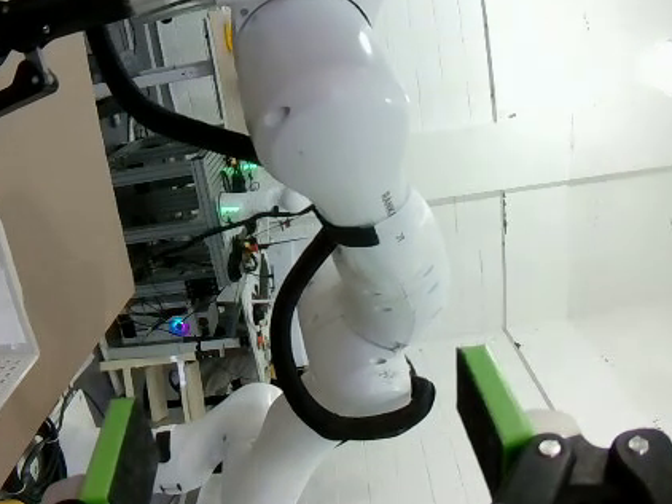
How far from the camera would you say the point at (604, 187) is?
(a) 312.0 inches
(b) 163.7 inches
b
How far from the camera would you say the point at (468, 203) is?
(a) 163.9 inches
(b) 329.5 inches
a
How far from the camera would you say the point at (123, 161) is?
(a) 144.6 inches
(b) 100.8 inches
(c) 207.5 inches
b
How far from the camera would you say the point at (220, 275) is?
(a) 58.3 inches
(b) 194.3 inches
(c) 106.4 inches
c
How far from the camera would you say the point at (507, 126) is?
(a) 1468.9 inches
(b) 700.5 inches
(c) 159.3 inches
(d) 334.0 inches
c
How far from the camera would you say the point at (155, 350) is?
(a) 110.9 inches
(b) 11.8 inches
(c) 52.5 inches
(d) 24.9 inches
a
